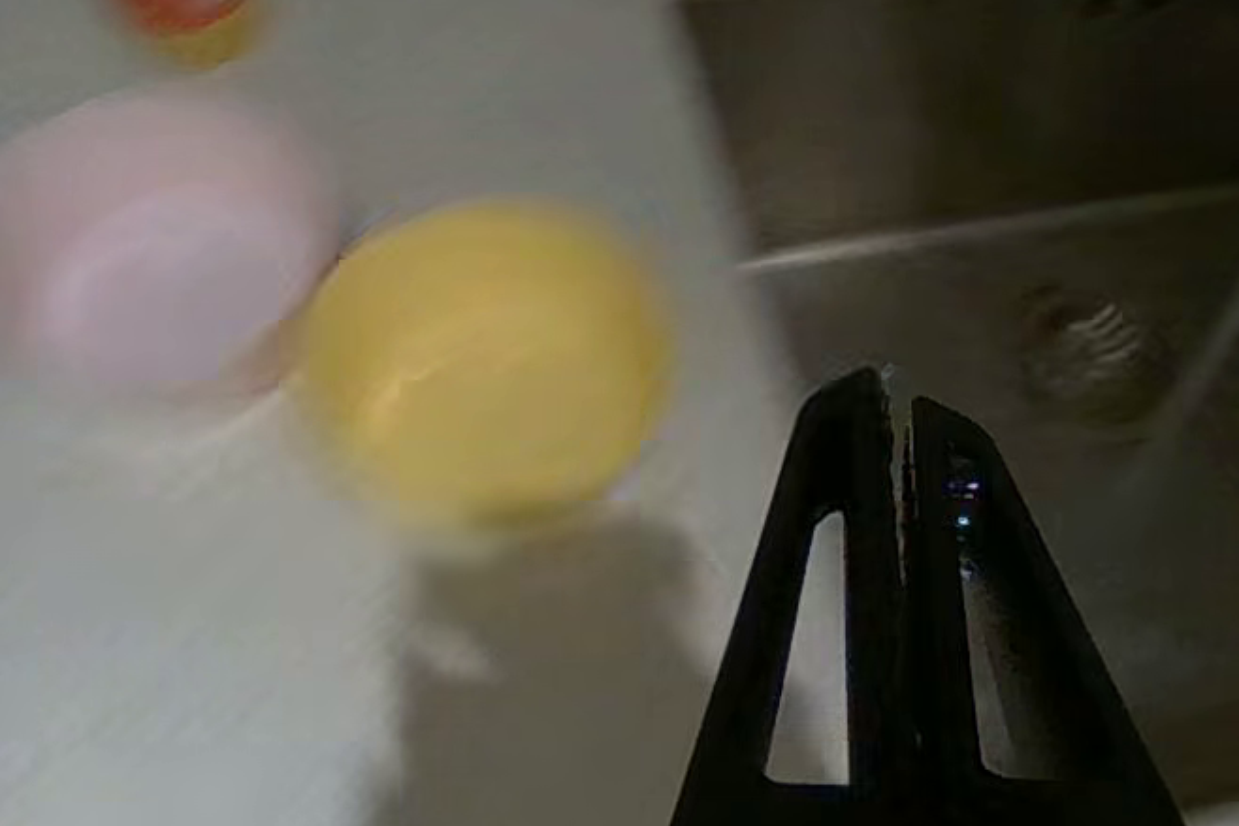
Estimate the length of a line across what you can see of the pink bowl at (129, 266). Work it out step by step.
True span ≈ 12.2 cm
Edges: (76, 387), (211, 86)
Span in the image = √((211 - 76)² + (387 - 86)²) = 330 px
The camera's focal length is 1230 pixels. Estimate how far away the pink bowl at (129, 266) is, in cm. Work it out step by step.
Distance = focal length · true span / span in the image = 1230 · 12.2 / 330 = 45.5 cm
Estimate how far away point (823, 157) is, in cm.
66.8
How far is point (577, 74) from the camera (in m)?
0.532
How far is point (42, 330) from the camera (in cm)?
44.1
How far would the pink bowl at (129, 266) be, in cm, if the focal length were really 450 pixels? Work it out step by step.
Distance = focal length · true span / span in the image = 450 · 12.2 / 330 = 16.6 cm
